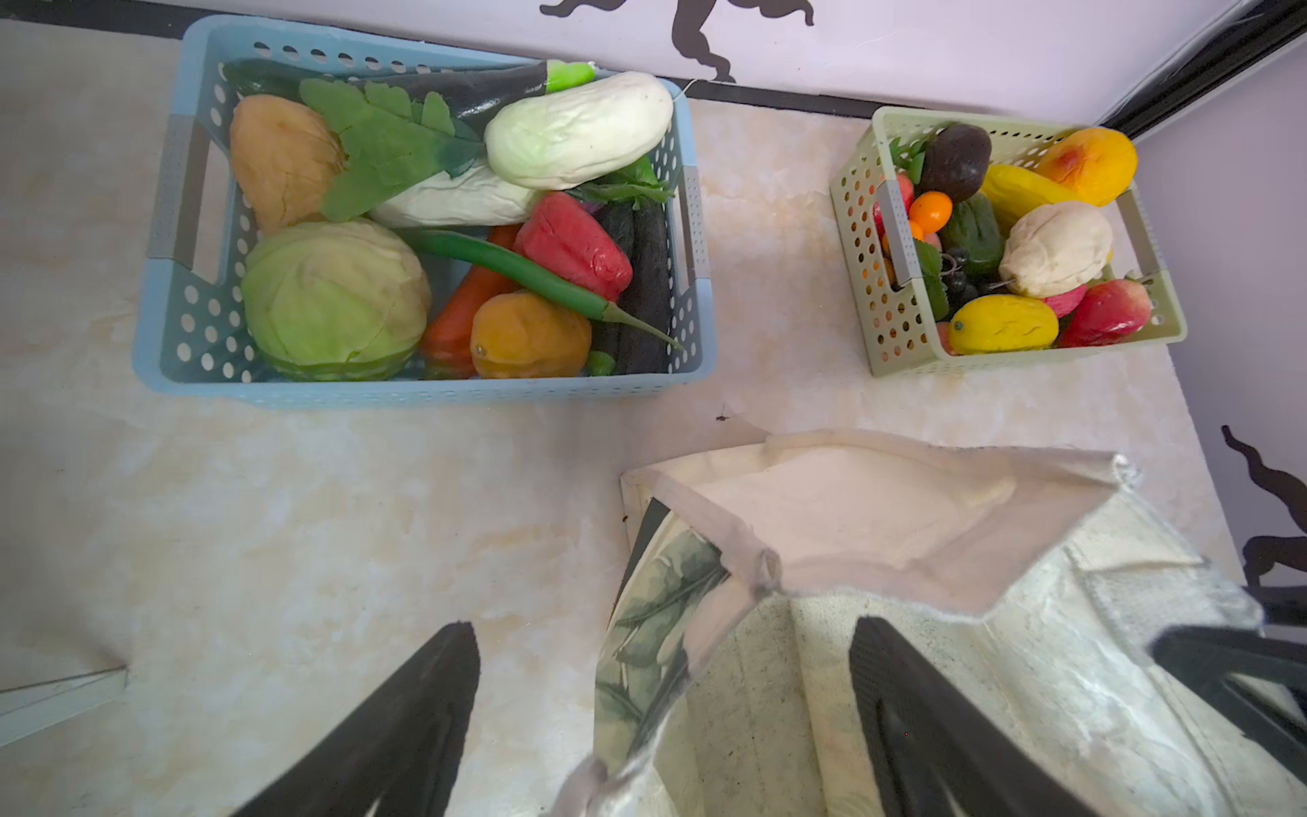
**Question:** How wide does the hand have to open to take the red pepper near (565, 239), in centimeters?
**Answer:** Around 4.0cm

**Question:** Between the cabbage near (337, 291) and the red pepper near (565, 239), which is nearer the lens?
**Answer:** The cabbage

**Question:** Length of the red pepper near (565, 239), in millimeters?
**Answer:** Around 74mm

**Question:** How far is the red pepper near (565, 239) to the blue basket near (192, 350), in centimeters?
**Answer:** Around 20.2cm

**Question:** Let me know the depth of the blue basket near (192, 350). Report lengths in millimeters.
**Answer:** Around 235mm

